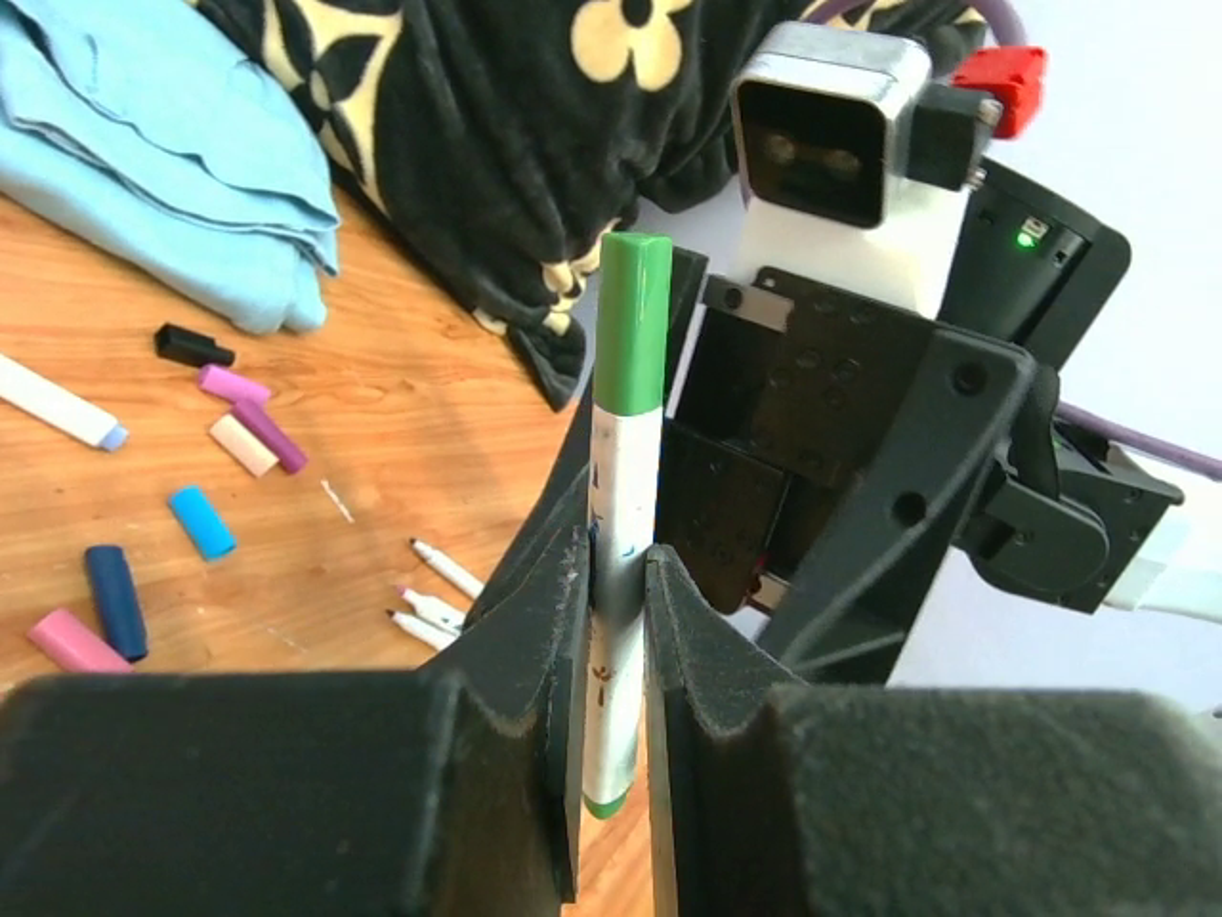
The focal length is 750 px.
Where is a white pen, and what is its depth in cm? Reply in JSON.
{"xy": [625, 459], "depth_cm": 13.2}
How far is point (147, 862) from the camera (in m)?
0.029
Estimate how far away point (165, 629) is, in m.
0.271
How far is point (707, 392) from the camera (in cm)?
21.9
